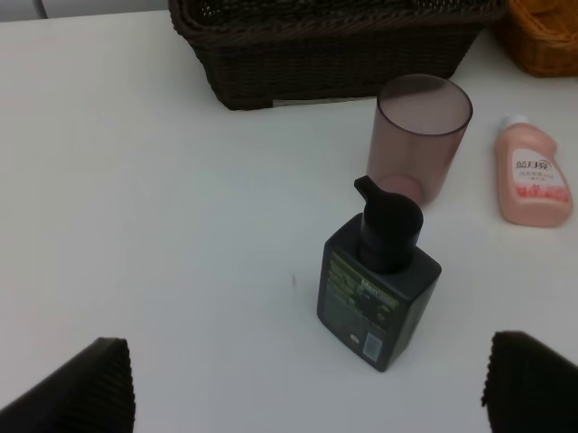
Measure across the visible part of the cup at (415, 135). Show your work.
True span ≈ 6.8 cm
Edges: (374, 118), (455, 152)
Span in pixels = √((455 − 374)² + (152 − 118)²) = 88 px
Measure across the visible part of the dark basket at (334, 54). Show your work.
True span ≈ 26.1 cm
Edges: (195, 55), (465, 55)
Span in pixels = 465 − 195 = 270 px
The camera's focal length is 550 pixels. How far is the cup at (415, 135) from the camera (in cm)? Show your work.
Distance from the camera = focal length × true span / span in pixels = 550 × 6.8 / 88 = 42.5 cm
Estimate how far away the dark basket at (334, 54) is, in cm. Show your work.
Distance from the camera = focal length × true span / span in pixels = 550 × 26.1 / 270 = 53.2 cm
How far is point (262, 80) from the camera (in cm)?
53.2
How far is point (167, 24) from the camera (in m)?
0.665
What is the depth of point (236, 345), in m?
0.410
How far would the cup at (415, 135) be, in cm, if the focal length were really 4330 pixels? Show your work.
Distance from the camera = focal length × true span / span in pixels = 4330 × 6.8 / 88 = 334.6 cm
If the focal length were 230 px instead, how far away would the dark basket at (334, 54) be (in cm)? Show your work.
Distance from the camera = focal length × true span / span in pixels = 230 × 26.1 / 270 = 22.2 cm
